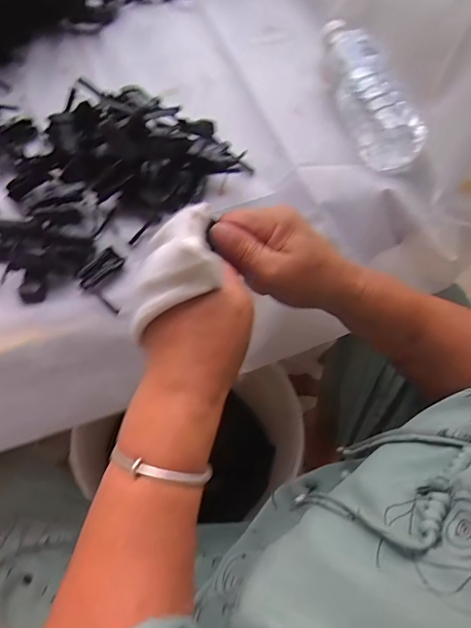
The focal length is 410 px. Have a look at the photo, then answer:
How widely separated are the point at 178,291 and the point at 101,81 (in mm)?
429

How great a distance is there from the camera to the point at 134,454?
22.4 centimetres

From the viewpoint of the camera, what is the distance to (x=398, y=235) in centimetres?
40.9

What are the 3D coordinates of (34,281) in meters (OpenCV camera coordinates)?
(-0.181, -0.030, 0.368)

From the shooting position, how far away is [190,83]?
545 mm

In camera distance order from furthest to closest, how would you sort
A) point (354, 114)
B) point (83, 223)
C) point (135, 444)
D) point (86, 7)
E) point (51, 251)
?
1. point (86, 7)
2. point (354, 114)
3. point (83, 223)
4. point (51, 251)
5. point (135, 444)

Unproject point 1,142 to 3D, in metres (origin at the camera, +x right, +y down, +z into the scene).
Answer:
(-0.253, -0.186, 0.442)

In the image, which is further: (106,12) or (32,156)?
(106,12)

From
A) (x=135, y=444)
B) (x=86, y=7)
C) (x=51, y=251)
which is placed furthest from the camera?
(x=86, y=7)

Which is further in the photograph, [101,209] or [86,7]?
[86,7]

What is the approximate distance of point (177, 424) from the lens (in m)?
0.227

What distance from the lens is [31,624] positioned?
36.4 cm

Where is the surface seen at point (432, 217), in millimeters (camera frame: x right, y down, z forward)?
(193, -95, 402)

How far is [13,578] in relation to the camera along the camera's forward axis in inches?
14.85

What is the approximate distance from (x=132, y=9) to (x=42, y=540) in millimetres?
672

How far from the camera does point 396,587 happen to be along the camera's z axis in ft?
0.584

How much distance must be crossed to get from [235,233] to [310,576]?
210 mm

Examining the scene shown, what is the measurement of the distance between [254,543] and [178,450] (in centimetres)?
16.9

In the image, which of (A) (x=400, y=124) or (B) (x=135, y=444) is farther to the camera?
(A) (x=400, y=124)

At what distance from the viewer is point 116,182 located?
41.6 cm

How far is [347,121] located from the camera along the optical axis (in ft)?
1.558

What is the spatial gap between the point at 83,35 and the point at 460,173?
19.85 inches

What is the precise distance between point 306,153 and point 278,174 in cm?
10.7
